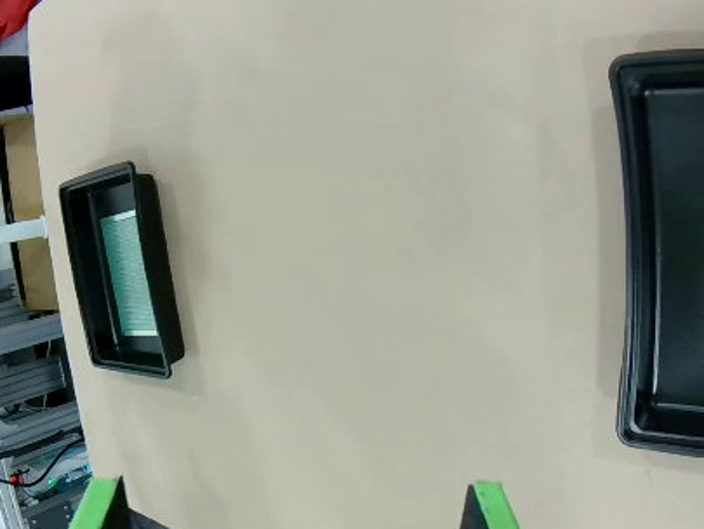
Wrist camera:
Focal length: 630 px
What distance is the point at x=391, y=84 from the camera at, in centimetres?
37.1 cm

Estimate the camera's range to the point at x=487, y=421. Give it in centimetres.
37.0 cm

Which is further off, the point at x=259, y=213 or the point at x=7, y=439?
the point at x=7, y=439

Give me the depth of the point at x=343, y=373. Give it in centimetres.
43.2 cm

